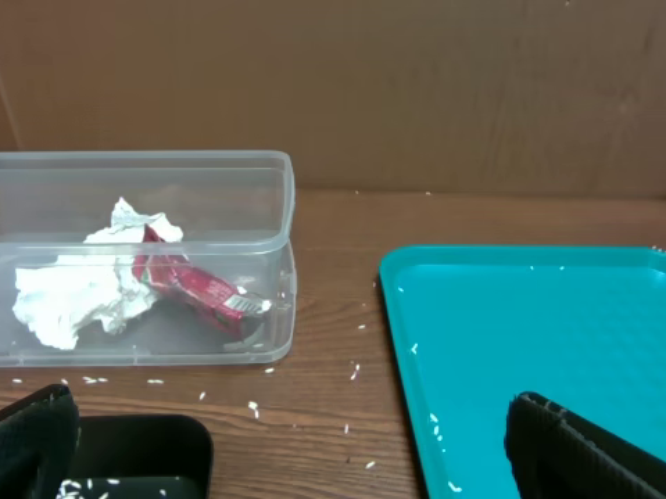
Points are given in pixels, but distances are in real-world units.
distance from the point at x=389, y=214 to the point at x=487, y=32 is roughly 231mm
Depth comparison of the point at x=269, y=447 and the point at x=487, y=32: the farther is the point at x=487, y=32.
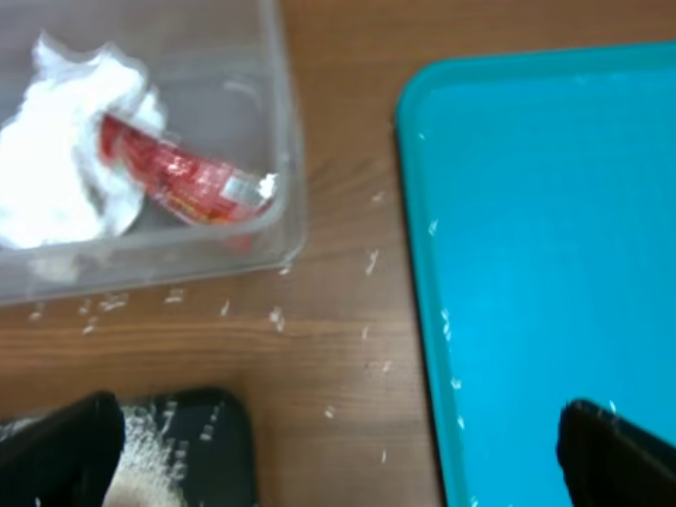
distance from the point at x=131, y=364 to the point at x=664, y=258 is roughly 387mm
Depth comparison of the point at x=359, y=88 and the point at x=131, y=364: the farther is the point at x=359, y=88.
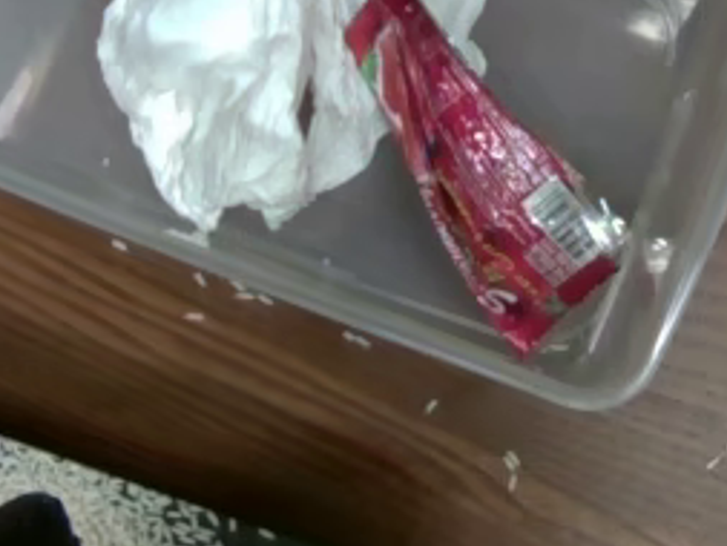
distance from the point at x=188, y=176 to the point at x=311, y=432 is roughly 106mm
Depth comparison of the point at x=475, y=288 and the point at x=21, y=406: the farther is the point at x=21, y=406.
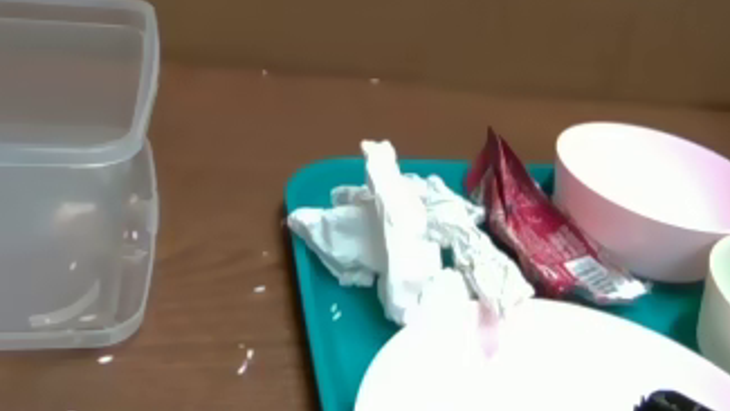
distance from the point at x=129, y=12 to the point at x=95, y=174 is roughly 164mm
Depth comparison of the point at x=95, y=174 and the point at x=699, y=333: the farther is the point at x=699, y=333.
